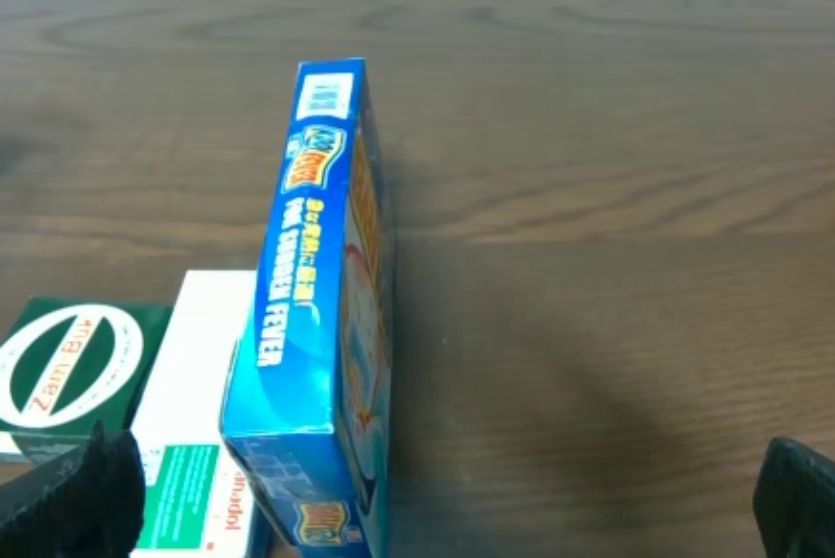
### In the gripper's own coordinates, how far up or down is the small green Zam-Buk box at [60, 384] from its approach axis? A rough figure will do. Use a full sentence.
The up/down move of the end effector in its own frame that lines it up with the small green Zam-Buk box at [60, 384] is 3 inches down.

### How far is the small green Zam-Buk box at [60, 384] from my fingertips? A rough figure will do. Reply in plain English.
Straight-line range from the fingertips to the small green Zam-Buk box at [60, 384]: 8 inches.

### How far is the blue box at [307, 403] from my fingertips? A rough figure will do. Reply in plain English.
Straight-line range from the fingertips to the blue box at [307, 403]: 2 inches.

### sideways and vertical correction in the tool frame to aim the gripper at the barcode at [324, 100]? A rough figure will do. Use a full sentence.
The in-plane displacement from the gripper axis to the barcode at [324, 100] amounts to 2 inches left and 1 inch up.

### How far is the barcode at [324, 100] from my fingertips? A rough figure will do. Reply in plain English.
Straight-line range from the fingertips to the barcode at [324, 100]: 7 inches.

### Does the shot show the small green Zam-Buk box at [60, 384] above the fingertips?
Yes.

